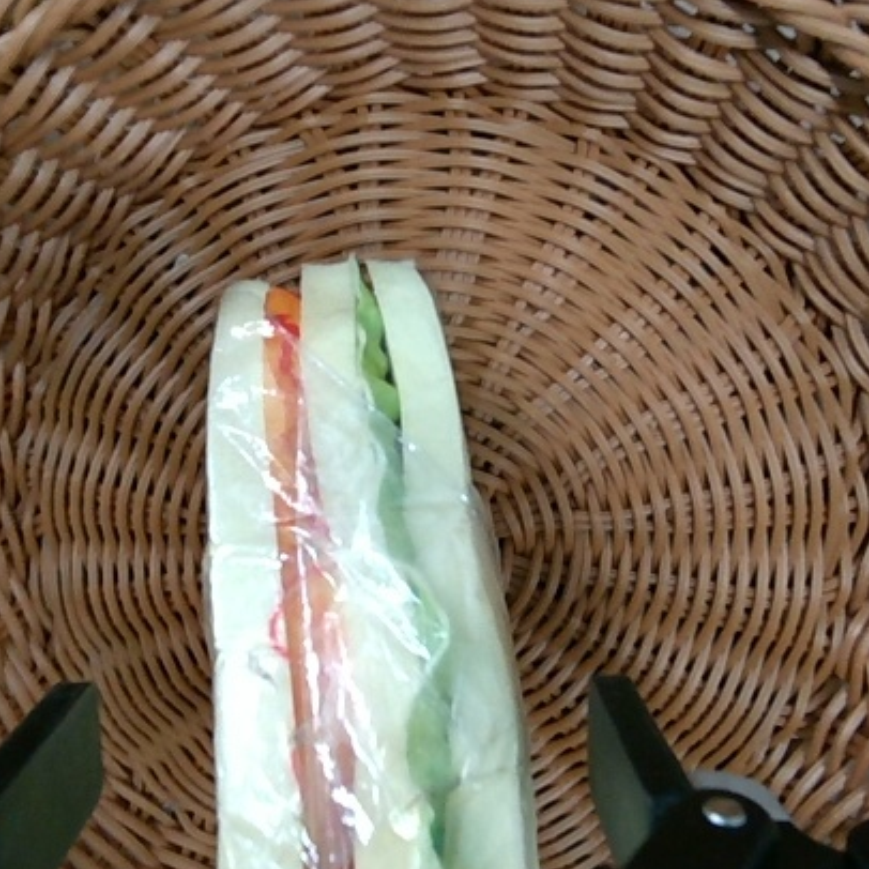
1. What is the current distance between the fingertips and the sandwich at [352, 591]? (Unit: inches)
Roughly 1.1 inches.
